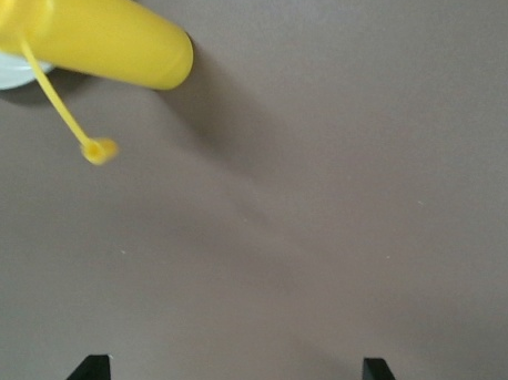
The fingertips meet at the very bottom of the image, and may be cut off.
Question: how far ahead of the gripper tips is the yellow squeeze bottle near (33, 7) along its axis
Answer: The yellow squeeze bottle near (33, 7) is 2.5 cm ahead.

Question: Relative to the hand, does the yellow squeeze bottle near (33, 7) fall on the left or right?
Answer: It's left for the yellow squeeze bottle near (33, 7).

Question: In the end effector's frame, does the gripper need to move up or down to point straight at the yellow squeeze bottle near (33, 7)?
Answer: To aim directly at the yellow squeeze bottle near (33, 7), the end effector must shift, in its own frame, up.

